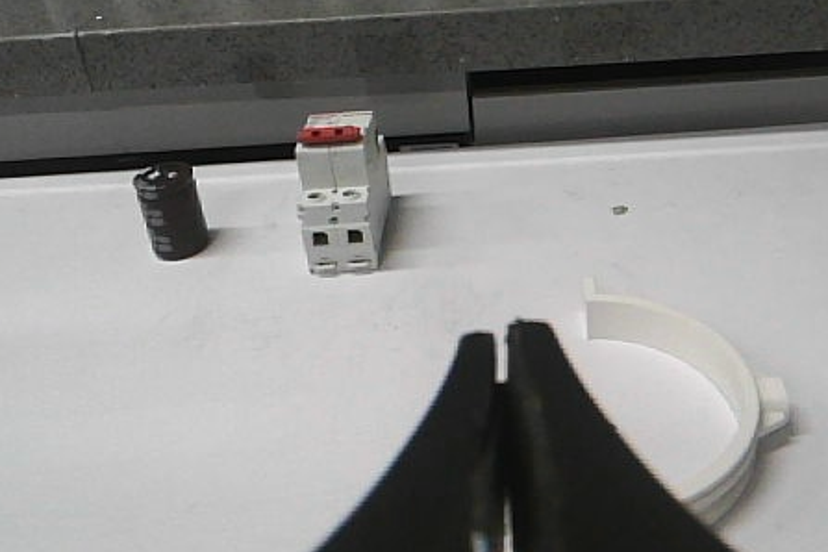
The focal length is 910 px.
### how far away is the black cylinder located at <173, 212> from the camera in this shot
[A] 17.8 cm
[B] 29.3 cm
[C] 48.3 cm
C

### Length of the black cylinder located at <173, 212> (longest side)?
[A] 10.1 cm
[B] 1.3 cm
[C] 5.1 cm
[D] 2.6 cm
C

